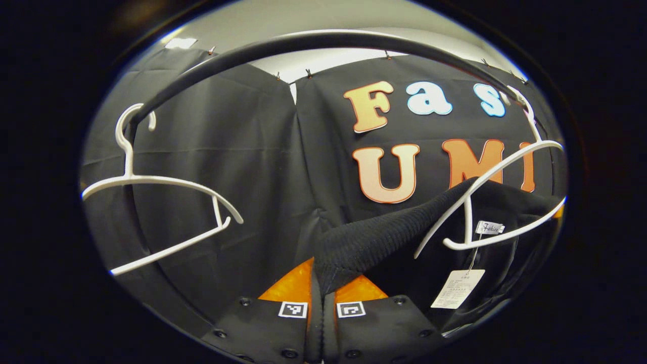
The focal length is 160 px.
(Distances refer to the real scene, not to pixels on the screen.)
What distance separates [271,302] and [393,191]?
2.529 ft

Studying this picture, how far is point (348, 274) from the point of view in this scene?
90 mm

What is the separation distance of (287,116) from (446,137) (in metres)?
0.943

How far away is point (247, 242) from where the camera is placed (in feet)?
1.842

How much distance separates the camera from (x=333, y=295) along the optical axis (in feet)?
0.245

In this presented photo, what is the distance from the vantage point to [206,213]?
442 mm

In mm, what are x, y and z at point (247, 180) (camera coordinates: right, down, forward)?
(-321, -20, 622)

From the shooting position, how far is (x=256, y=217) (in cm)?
62.8

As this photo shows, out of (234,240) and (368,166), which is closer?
(234,240)

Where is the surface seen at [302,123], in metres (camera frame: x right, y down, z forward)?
(-0.153, -0.484, 1.033)

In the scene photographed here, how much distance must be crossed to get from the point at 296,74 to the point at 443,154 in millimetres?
1287

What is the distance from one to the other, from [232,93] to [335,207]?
92.1 cm

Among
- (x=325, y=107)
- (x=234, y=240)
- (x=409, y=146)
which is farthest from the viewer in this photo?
(x=325, y=107)

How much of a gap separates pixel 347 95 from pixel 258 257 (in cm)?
109.5

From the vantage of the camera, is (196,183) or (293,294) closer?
(293,294)

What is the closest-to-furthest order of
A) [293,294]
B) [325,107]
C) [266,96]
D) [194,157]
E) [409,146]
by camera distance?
[293,294], [194,157], [409,146], [266,96], [325,107]

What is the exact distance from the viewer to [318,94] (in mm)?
960

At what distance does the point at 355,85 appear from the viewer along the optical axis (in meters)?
0.815

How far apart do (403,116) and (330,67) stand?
71.1 centimetres

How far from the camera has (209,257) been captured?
402mm

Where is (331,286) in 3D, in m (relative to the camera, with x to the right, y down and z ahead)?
(0.004, 0.072, 0.082)

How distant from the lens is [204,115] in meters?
0.450
